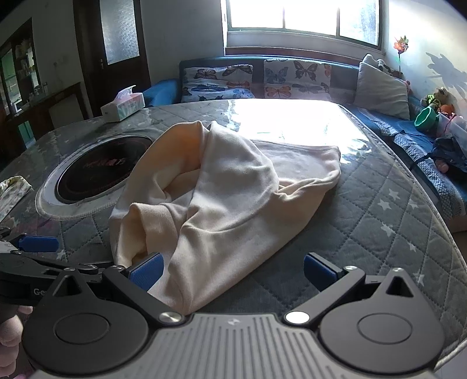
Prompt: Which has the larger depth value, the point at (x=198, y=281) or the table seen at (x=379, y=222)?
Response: the table seen at (x=379, y=222)

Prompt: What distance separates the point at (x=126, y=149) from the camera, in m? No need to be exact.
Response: approx. 0.42m

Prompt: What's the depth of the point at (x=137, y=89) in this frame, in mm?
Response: approx. 2009mm

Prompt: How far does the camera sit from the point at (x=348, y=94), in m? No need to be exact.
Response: approx. 1.66m

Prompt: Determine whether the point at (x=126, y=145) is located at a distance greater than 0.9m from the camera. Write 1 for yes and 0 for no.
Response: 0

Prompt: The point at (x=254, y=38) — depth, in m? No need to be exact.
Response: approx. 2.00m

